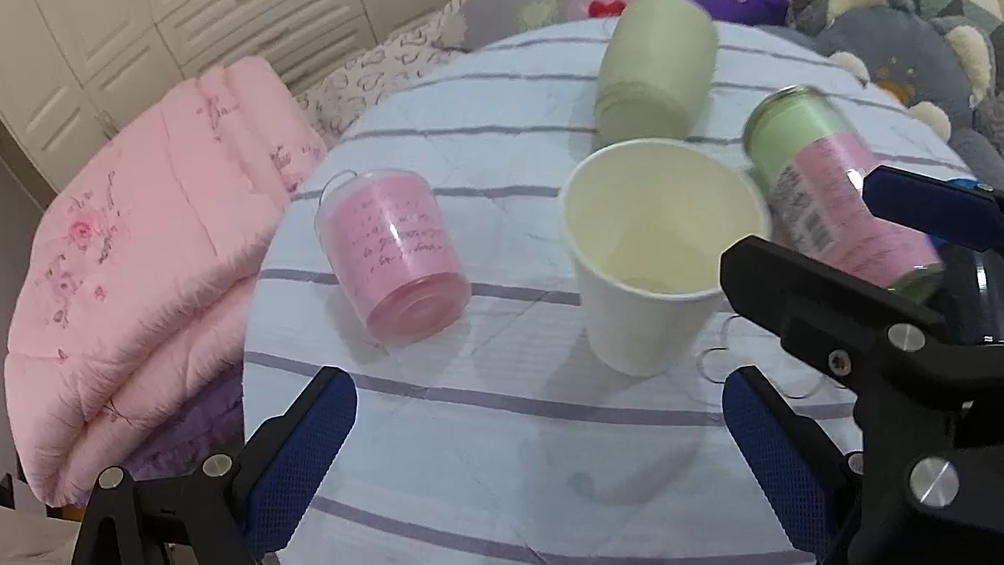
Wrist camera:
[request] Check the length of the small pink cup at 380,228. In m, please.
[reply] 0.087 metres
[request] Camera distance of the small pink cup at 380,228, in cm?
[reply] 19.4 centimetres
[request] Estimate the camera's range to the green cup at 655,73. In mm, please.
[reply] 235 millimetres
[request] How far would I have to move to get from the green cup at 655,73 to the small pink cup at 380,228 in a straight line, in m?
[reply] 0.171 metres
